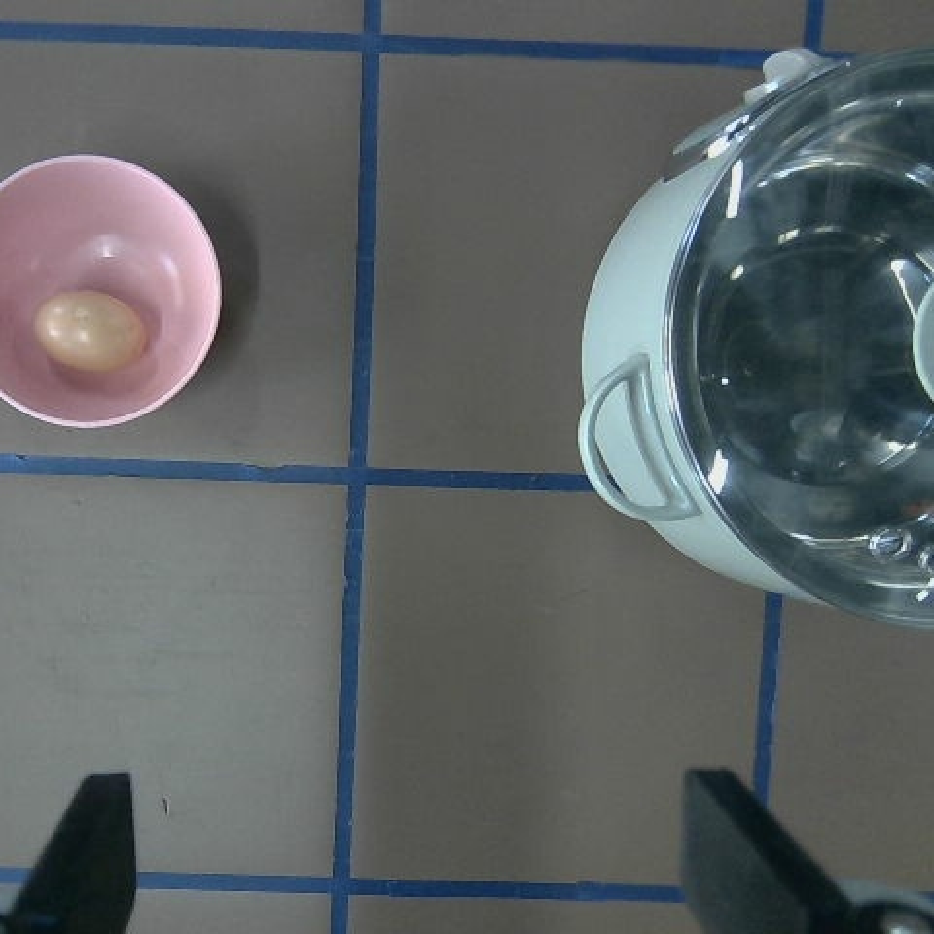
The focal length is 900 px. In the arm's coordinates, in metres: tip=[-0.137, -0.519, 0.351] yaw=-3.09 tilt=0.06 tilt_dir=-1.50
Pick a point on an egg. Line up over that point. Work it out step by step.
Egg: at (90, 331)
Where the gripper would land: (356, 544)
Offset right in the image: about -0.140 m
Offset up in the image: about 0.118 m
Image right, in the arm's axes = (cos(yaw), sin(yaw)) = (cos(-3.09), sin(-3.09)) = (-0.999, -0.052)
Image up, in the arm's axes = (-sin(yaw), cos(yaw)) = (0.052, -0.999)
Move = offset right * image right + offset up * image up = -0.140 * (-0.999, -0.052) + 0.118 * (0.052, -0.999) = (0.146, -0.111) m
Goal = tip + move = (-0.137, -0.519) + (0.146, -0.111) = (0.009, -0.630) m
Length of the move = sqrt(0.146^2 + (-0.111)^2) = 0.183 m
Lined up to begin with (within 0.02 m)? 0.183 >= 0.02, so no
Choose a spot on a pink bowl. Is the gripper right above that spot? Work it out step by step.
Pink bowl: at (74, 222)
Where the gripper would land: (356, 544)
Offset right in the image: about -0.148 m
Offset up in the image: about 0.177 m
Image right, in the arm's axes = (cos(yaw), sin(yaw)) = (cos(-3.09), sin(-3.09)) = (-0.999, -0.052)
Image up, in the arm's axes = (-sin(yaw), cos(yaw)) = (0.052, -0.999)
Move = offset right * image right + offset up * image up = -0.148 * (-0.999, -0.052) + 0.177 * (0.052, -0.999) = (0.157, -0.169) m
Goal = tip + move = (-0.137, -0.519) + (0.157, -0.169) = (0.020, -0.688) m
Length of the move = sqrt(0.157^2 + (-0.169)^2) = 0.231 m
Lined up (within 0.02 m)? 0.231 >= 0.02, so no
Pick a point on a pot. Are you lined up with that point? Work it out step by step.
Pot: at (765, 335)
Where the gripper would land: (356, 544)
Offset right in the image: about 0.208 m
Offset up in the image: about 0.110 m
Image right, in the arm's axes = (cos(yaw), sin(yaw)) = (cos(-3.09), sin(-3.09)) = (-0.999, -0.052)
Image up, in the arm's axes = (-sin(yaw), cos(yaw)) = (0.052, -0.999)
Move = offset right * image right + offset up * image up = 0.208 * (-0.999, -0.052) + 0.110 * (0.052, -0.999) = (-0.202, -0.121) m
Goal = tip + move = (-0.137, -0.519) + (-0.202, -0.121) = (-0.339, -0.640) m
Length of the move = sqrt((-0.202)^2 + (-0.121)^2) = 0.235 m
Lined up (within 0.02 m)? 0.235 >= 0.02, so no
